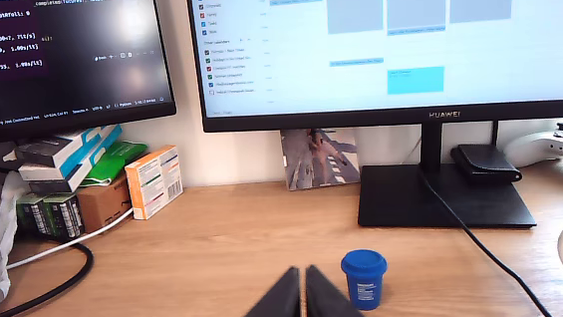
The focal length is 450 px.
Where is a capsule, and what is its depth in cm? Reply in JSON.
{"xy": [364, 279], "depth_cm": 35.0}
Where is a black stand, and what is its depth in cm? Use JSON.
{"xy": [400, 200], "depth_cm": 53.2}
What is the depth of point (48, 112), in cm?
51.3
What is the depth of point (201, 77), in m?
0.50
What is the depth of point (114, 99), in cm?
54.5
